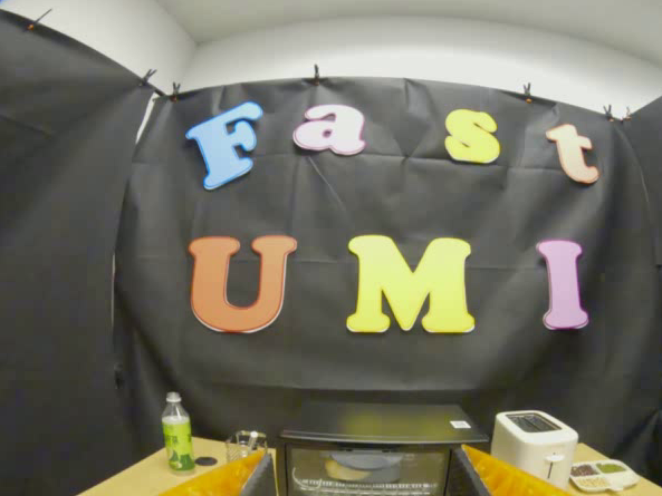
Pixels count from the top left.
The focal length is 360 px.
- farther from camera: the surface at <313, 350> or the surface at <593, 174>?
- The surface at <593, 174>
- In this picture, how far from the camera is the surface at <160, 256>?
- Roughly 96.3 cm
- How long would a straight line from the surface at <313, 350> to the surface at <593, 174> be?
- Roughly 116.9 cm
